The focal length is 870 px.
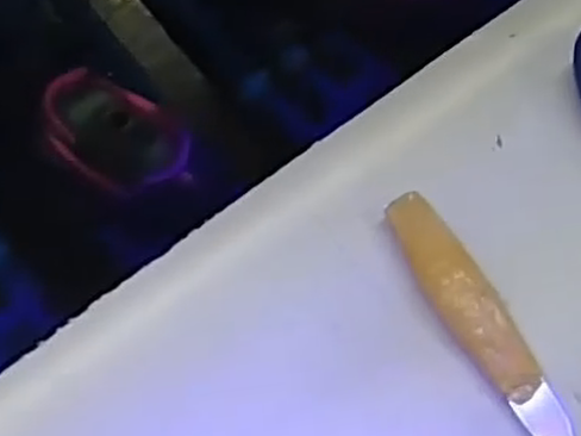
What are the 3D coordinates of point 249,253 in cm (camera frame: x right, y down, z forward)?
(-2.2, 1.9, 50.9)

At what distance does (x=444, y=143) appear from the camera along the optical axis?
53.1 centimetres

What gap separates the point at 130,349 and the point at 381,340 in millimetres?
131

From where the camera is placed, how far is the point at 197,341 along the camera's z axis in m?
0.485

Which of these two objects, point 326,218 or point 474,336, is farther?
point 326,218

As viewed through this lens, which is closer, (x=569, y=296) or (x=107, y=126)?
(x=569, y=296)

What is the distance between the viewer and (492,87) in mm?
546

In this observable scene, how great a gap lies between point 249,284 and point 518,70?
21.8cm

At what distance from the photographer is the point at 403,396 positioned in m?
0.452

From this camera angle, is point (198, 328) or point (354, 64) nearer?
point (198, 328)

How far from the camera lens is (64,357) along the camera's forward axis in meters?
0.490

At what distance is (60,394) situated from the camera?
0.481 metres

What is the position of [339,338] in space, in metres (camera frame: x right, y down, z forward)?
(0.027, 0.064, 0.475)

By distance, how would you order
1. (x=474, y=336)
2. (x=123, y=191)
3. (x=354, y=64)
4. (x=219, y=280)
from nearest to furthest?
1. (x=474, y=336)
2. (x=219, y=280)
3. (x=123, y=191)
4. (x=354, y=64)

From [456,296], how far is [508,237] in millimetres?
60

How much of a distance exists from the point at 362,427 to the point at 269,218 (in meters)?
0.134

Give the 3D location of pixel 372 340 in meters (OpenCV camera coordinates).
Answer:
(0.044, 0.065, 0.471)

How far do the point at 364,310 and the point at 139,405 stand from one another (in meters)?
0.123

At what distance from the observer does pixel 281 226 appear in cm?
51.6

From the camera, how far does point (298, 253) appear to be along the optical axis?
507 mm

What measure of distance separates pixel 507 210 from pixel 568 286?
59 mm

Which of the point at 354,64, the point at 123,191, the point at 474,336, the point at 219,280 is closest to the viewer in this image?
the point at 474,336

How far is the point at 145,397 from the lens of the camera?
0.475 meters
